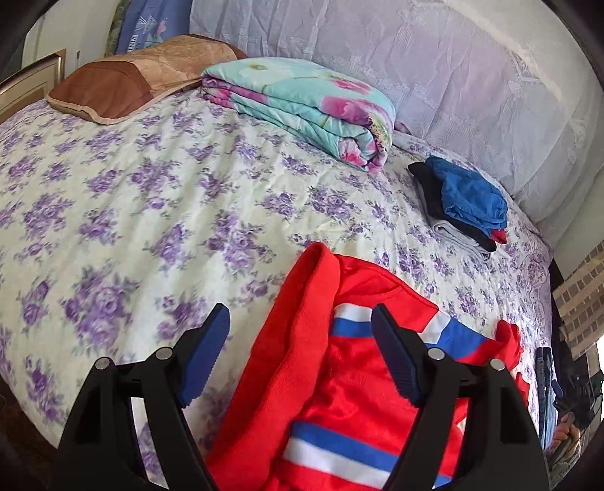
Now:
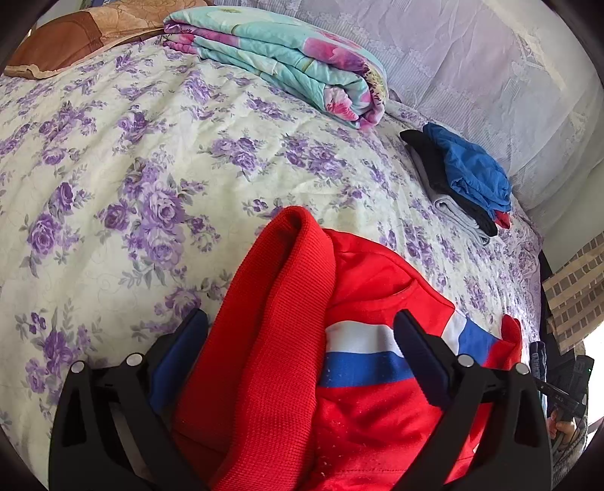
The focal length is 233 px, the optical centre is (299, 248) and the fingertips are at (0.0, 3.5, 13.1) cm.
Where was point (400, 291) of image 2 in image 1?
[384, 294]
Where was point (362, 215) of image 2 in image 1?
[362, 243]
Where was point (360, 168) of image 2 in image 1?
[364, 208]
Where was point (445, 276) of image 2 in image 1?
[433, 286]
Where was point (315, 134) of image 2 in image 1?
[332, 184]
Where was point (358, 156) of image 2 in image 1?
[364, 198]
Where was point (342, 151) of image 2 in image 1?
[352, 196]
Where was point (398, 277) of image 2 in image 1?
[383, 283]
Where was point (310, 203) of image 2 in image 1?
[327, 237]
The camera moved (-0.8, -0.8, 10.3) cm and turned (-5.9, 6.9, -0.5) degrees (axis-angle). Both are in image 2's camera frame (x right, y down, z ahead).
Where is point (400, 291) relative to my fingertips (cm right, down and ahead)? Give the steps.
Match in image 1: (384, 294)
Lens distortion: small
With the camera's turn undone = (384, 294) rotated by (5.9, -6.9, 0.5) degrees = (352, 269)
Parallax in x = 352 - 400 = -48 px
Pixels from centre = 352 - 299 = 53 px
Depth = (focal length * move right - pixels from centre * move ahead) / parallax = (233 * (-0.8) - 53 * 10.3) / (-48) = (-186.4 - 545.9) / (-48) = -732.3 / (-48) = 15.3 cm
Right of the camera: about 7.2 cm
Down from the camera: about 3.1 cm
Offset = (right, down, depth) - fingertips = (7.2, 3.1, 15.3) - (0.0, 3.5, 13.1) = (7.2, -0.4, 2.2) cm
If I closed now, would that point be between the fingertips? no
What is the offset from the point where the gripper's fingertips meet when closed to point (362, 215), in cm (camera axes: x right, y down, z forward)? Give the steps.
Match in image 1: (362, 243)
Lens distortion: small
With the camera's turn undone = (362, 243) rotated by (5.9, -6.9, 0.5) degrees = (333, 220)
Parallax in x = 333 - 362 = -29 px
Pixels from centre = 333 - 299 = 34 px
Depth = (focal length * move right - pixels from centre * move ahead) / parallax = (233 * (-0.8) - 34 * 10.3) / (-29) = (-186.4 - 350.2) / (-29) = -536.6 / (-29) = 18.5 cm
Right of the camera: about 5.2 cm
Down from the camera: about -2.7 cm
Offset = (right, down, depth) - fingertips = (5.2, -2.7, 18.5) - (0.0, 3.5, 13.1) = (5.2, -6.2, 5.4) cm
If I closed now, would that point be between the fingertips? no
